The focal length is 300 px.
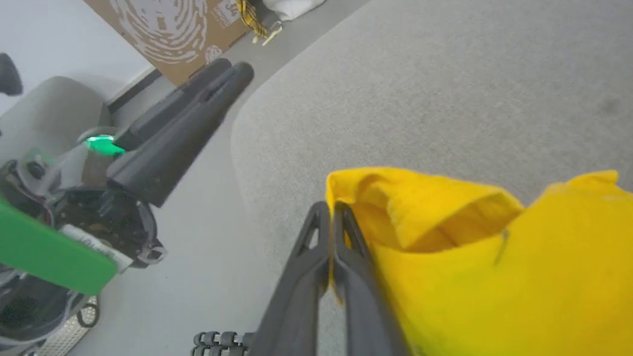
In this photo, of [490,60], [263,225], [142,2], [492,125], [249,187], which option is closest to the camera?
[492,125]

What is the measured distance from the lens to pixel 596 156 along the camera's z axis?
0.173 meters

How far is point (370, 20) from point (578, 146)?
0.291 metres

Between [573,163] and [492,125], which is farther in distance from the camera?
[492,125]

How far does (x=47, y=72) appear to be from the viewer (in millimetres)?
1198

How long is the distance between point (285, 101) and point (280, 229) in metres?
0.180

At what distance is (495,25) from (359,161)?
0.584ft

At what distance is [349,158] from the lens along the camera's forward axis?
0.274 meters

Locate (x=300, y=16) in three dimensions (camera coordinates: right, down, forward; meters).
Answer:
(-0.073, -0.742, 1.378)

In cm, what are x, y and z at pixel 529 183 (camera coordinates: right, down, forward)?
(13.4, 0.3, 18.5)

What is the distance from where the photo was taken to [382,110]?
283 mm

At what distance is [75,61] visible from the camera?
4.080 feet

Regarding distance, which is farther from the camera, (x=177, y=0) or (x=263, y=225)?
(x=177, y=0)

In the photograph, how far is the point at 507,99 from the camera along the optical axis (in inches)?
8.76

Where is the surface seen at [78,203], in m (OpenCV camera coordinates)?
(-0.127, 0.014, 0.157)

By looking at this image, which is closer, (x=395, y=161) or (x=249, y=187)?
(x=395, y=161)

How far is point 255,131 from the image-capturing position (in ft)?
1.264

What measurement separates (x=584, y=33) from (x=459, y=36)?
0.097 metres

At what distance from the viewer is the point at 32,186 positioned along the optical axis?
5.82 inches

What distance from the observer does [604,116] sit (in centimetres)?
18.2

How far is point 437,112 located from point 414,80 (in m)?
0.051

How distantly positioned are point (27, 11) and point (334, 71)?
4.418 feet

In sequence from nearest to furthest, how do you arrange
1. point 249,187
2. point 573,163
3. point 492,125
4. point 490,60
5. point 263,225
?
point 573,163, point 492,125, point 490,60, point 263,225, point 249,187
